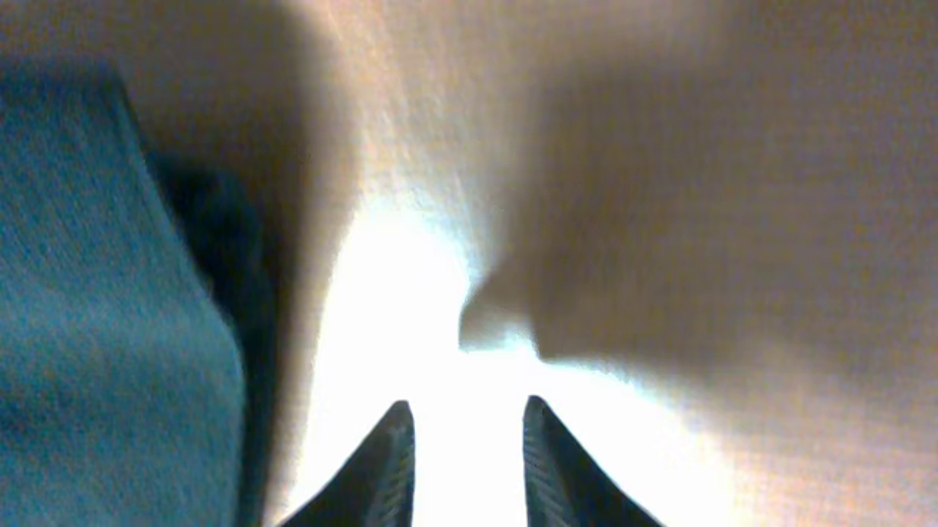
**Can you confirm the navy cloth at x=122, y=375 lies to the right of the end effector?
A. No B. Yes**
A

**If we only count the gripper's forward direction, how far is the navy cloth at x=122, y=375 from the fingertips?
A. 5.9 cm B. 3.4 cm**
B

